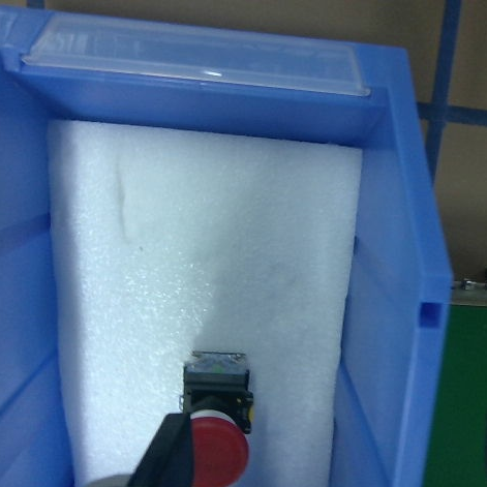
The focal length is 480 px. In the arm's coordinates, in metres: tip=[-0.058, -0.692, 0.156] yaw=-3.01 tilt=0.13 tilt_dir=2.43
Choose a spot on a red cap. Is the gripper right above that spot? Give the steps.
Red cap: pixel (219, 442)
Going straight down, the gripper lands at: (301, 303)
Gap right in the picture ≈ -0.045 m
Gap up in the picture ≈ -0.039 m
Picture right, in the arm's axes = (cos(yaw), sin(yaw)) = (cos(-3.01), sin(-3.01)) = (-0.991, -0.131)
Picture up, in the arm's axes = (-sin(yaw), cos(yaw)) = (0.131, -0.991)
Move = gap right · picture right + gap up · picture up = -0.045 · (-0.991, -0.131) + (-0.039) · (0.131, -0.991) = (0.039, 0.045) m
New position = tip + move = (-0.058, -0.692) + (0.039, 0.045) = (-0.019, -0.647) m
Distance to move = √(0.039² + 0.045²) = 0.060 m
Lined up (within 0.02 m)? 0.060 ≥ 0.02, so no
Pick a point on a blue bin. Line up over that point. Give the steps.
Blue bin: pixel (40, 66)
Going straight down, the gripper lands at: (301, 303)
Gap right in the picture ≈ -0.116 m
Gap up in the picture ≈ 0.128 m
Picture right, in the arm's axes = (cos(yaw), sin(yaw)) = (cos(-3.01), sin(-3.01)) = (-0.991, -0.131)
Picture up, in the arm's axes = (-sin(yaw), cos(yaw)) = (0.131, -0.991)
Move = gap right · picture right + gap up · picture up = -0.116 · (-0.991, -0.131) + 0.128 · (0.131, -0.991) = (0.132, -0.112) m
New position = tip + move = (-0.058, -0.692) + (0.132, -0.112) = (0.074, -0.804) m
Distance to move = √(0.132² + (-0.112)²) = 0.173 m
Lined up before moving (within 0.02 m)? 0.173 ≥ 0.02, so no
